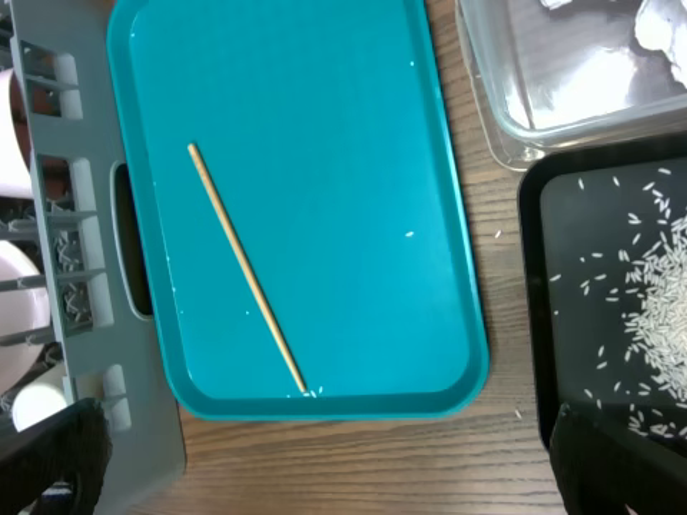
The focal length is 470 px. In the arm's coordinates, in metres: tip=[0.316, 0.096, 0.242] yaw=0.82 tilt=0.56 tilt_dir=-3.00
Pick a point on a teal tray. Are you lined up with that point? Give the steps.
Teal tray: pixel (289, 83)
Spot straight below the gripper: (488, 279)
Error right in the picture ≈ -0.156 m
Error up in the picture ≈ 0.147 m
Picture right, in the arm's axes = (cos(yaw), sin(yaw)) = (cos(0.82), sin(0.82)) = (0.682, 0.731)
Picture up, in the arm's axes = (-sin(yaw), cos(yaw)) = (-0.731, 0.682)
Move = error right × picture right + error up × picture up = -0.156 × (0.682, 0.731) + 0.147 × (-0.731, 0.682) = (-0.214, -0.014) m
Target = tip + move = (0.316, 0.096) + (-0.214, -0.014) = (0.102, 0.082) m
Length of the move = √((-0.214)² + (-0.014)²) = 0.214 m
Lined up (within 0.02 m)? 0.214 ≥ 0.02, so no
